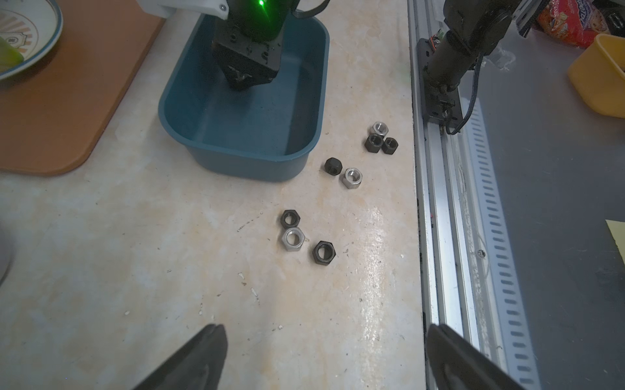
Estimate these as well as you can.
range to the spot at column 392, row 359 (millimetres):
225
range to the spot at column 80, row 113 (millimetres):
257
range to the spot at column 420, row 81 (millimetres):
386
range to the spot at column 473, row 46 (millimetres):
314
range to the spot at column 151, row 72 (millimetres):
301
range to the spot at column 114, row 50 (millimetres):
299
